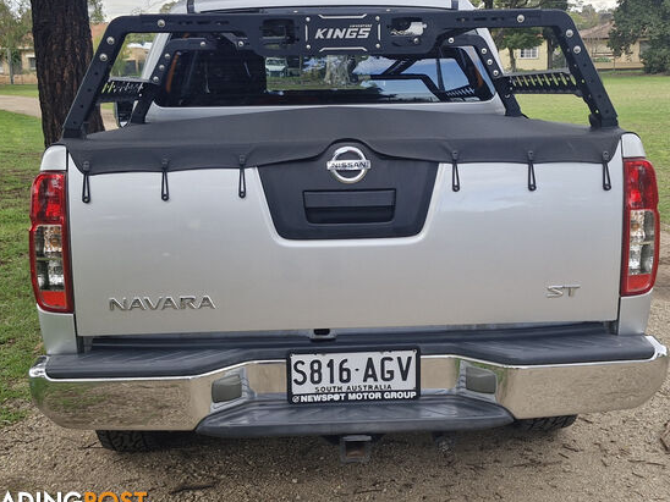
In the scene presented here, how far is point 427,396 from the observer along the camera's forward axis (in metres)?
2.81

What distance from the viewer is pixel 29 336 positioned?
17.6 feet

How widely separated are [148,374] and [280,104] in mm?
1837

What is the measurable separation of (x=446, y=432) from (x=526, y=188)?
0.91m

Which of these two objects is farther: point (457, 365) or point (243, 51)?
point (243, 51)

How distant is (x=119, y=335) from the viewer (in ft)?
9.19

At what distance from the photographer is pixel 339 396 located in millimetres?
2806

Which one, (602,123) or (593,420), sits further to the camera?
(593,420)

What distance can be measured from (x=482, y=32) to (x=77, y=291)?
2708 millimetres

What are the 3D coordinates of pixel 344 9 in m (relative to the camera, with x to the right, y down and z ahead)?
(0.05, -1.30, 4.30)

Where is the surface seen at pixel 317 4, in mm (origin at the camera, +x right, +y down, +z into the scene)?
(-96, -1333, 4337)

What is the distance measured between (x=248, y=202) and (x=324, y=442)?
4.90 feet

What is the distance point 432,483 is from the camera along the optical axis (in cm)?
334

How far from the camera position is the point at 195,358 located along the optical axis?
107 inches

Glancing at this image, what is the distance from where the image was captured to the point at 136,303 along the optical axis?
2736 millimetres

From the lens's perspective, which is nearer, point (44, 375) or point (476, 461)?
point (44, 375)

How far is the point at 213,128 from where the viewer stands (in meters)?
3.14

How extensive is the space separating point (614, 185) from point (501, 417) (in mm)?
880

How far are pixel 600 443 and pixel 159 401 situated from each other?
2.10 meters

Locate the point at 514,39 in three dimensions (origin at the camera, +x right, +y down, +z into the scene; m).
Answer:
(14.65, -17.30, 65.50)

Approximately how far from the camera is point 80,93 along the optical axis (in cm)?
298
